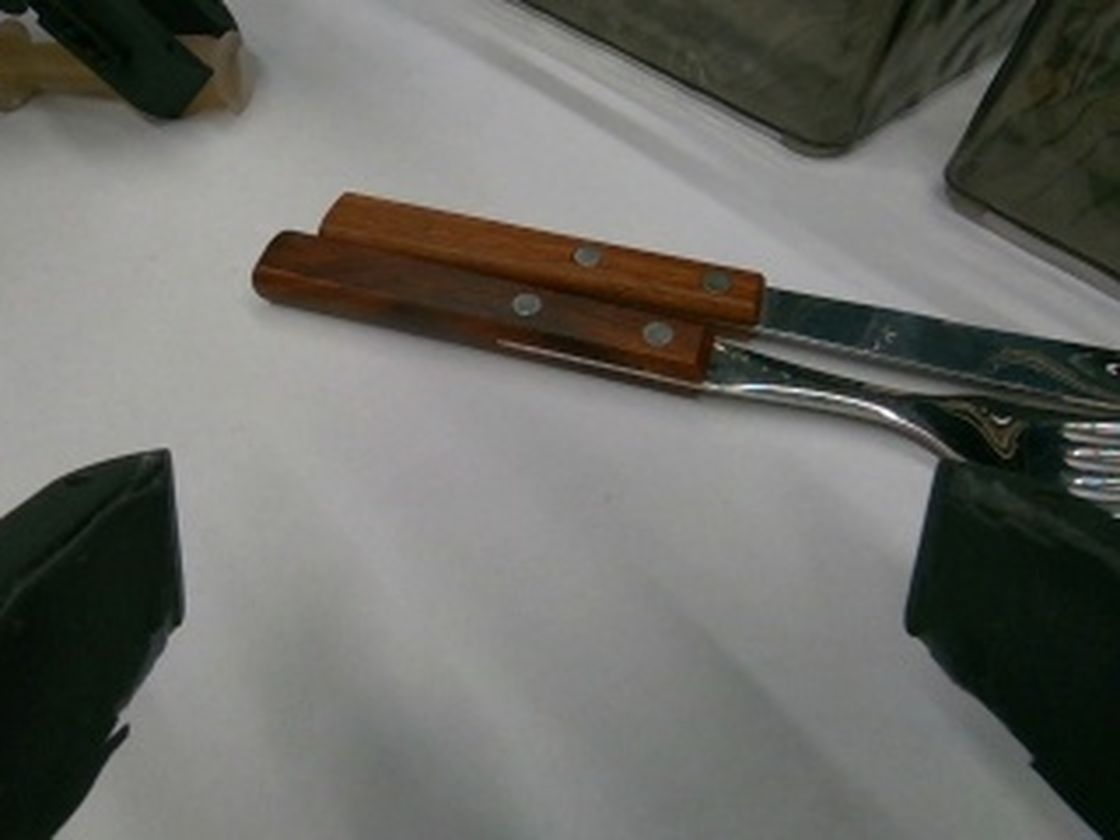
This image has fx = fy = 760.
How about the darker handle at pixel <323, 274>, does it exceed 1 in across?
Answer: no
